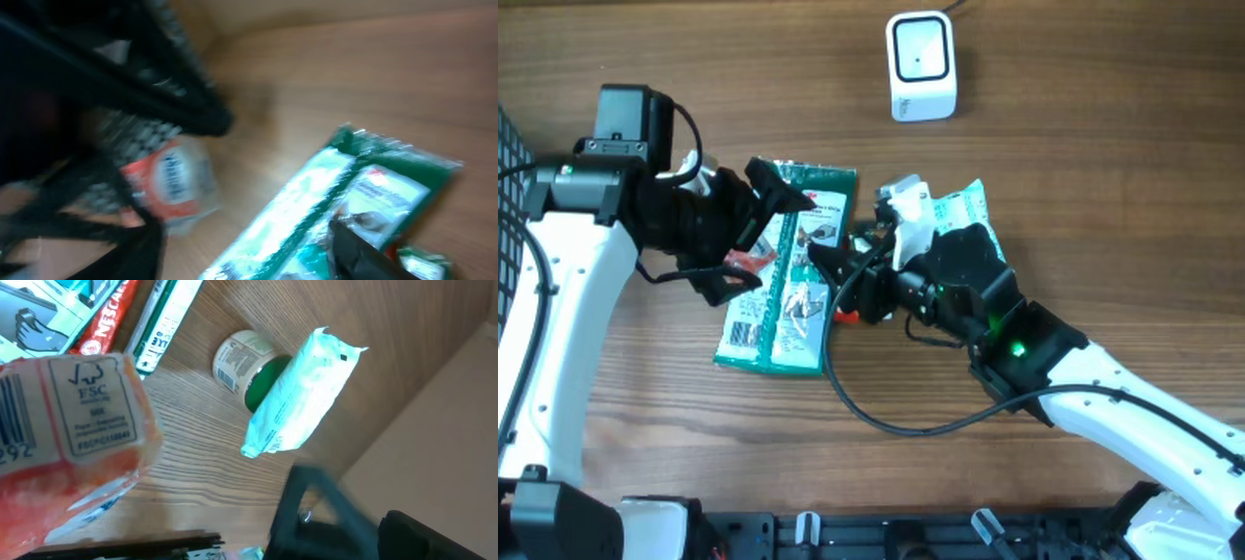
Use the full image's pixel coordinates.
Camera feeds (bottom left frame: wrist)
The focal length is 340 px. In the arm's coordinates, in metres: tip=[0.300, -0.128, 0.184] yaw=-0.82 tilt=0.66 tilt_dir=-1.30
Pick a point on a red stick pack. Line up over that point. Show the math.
Red stick pack: pixel (117, 308)
Spot straight below the gripper: (37, 298)
Error right in the image ≈ 0.050 m
Error up in the image ≈ -0.021 m
Image right, in the arm's axes = (cos(yaw), sin(yaw)) = (cos(-0.82), sin(-0.82)) = (0.682, -0.731)
Image up, in the arm's axes = (-sin(yaw), cos(yaw)) = (0.731, 0.682)
Move = error right × image right + error up × image up = 0.050 × (0.682, -0.731) + (-0.021) × (0.731, 0.682) = (0.019, -0.051) m
Target = tip + move = (0.300, -0.128) + (0.019, -0.051) = (0.319, -0.179) m
Distance to move = √(0.019² + (-0.051)²) = 0.054 m
Lined up to begin with (within 0.02 m)? 0.054 ≥ 0.02, so no
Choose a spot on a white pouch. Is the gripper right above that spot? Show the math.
White pouch: pixel (304, 389)
Spot straight below the gripper: (37, 298)
Error right in the image ≈ 0.161 m
Error up in the image ≈ -0.081 m
Image right, in the arm's axes = (cos(yaw), sin(yaw)) = (cos(-0.82), sin(-0.82)) = (0.682, -0.731)
Image up, in the arm's axes = (-sin(yaw), cos(yaw)) = (0.731, 0.682)
Move = error right × image right + error up × image up = 0.161 × (0.682, -0.731) + (-0.081) × (0.731, 0.682) = (0.051, -0.173) m
Target = tip + move = (0.300, -0.128) + (0.051, -0.173) = (0.351, -0.301) m
Distance to move = √(0.051² + (-0.173)²) = 0.180 m
Lined up (within 0.02 m)? 0.180 ≥ 0.02, so no
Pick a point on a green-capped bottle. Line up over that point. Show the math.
Green-capped bottle: pixel (248, 364)
Spot straight below the gripper: (37, 298)
Error right in the image ≈ 0.155 m
Error up in the image ≈ -0.092 m
Image right, in the arm's axes = (cos(yaw), sin(yaw)) = (cos(-0.82), sin(-0.82)) = (0.682, -0.731)
Image up, in the arm's axes = (-sin(yaw), cos(yaw)) = (0.731, 0.682)
Move = error right × image right + error up × image up = 0.155 × (0.682, -0.731) + (-0.092) × (0.731, 0.682) = (0.038, -0.176) m
Target = tip + move = (0.300, -0.128) + (0.038, -0.176) = (0.338, -0.304) m
Distance to move = √(0.038² + (-0.176)²) = 0.180 m
Lined up to begin with (within 0.02 m)? 0.180 ≥ 0.02, so no
